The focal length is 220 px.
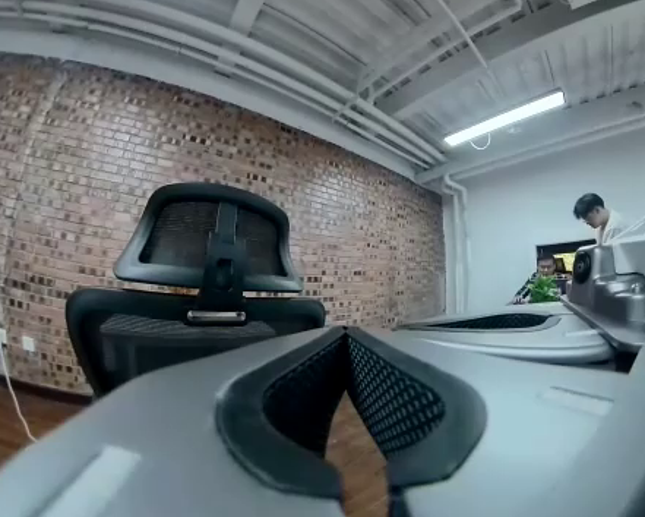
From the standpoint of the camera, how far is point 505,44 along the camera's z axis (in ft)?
2.834

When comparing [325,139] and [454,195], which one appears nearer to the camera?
[325,139]

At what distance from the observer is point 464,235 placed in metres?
2.686

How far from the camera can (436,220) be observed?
10.138 ft

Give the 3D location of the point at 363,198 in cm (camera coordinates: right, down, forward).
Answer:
(43.7, -64.1, 226.4)

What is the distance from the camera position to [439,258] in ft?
10.129

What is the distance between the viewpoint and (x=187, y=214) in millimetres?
381

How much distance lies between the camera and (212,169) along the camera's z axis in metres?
1.462

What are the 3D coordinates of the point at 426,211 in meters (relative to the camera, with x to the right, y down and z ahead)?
(1.516, -0.658, 2.941)

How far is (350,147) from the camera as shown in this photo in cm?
216.5

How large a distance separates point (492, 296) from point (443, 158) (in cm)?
196.3

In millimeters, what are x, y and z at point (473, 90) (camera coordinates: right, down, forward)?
(1569, -1724, 1566)

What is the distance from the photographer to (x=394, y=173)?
8.474 feet

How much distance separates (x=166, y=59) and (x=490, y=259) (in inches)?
163.86

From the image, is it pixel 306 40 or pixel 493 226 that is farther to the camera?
pixel 493 226

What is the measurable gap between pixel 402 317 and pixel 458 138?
2.084m

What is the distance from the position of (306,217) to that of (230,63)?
143.0 cm

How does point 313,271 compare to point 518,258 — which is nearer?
point 313,271

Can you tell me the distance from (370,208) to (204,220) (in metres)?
2.127

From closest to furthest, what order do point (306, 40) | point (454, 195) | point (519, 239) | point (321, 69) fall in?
point (306, 40), point (321, 69), point (519, 239), point (454, 195)

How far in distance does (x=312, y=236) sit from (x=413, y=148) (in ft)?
5.279

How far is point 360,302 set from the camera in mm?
2189

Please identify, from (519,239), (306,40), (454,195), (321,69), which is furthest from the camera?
(454,195)
